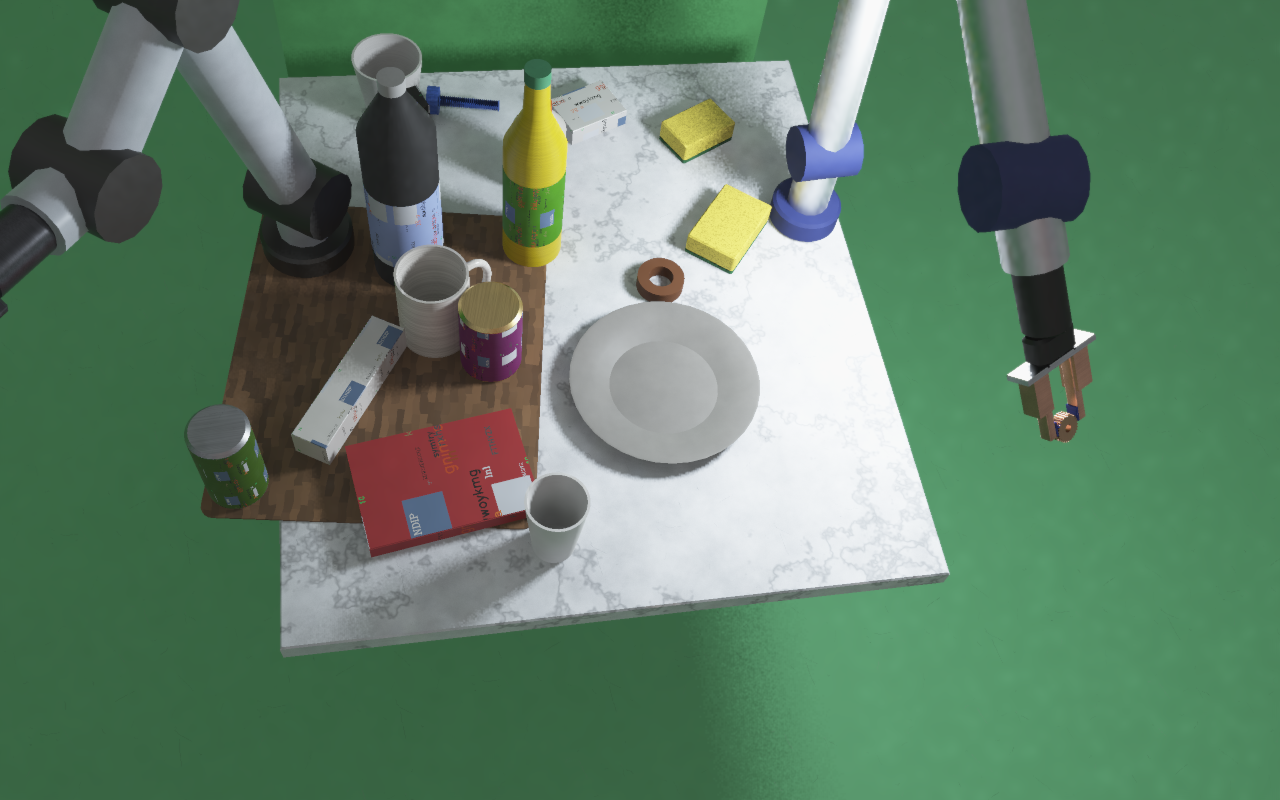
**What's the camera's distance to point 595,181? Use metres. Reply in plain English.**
Its depth is about 1.61 m.

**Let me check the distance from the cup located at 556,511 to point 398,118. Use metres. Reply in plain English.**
0.46 m or so.

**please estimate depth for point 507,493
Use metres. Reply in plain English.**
Point 507,493 sits about 1.32 m away.

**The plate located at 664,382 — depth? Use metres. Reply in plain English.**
Looks like 1.44 m.

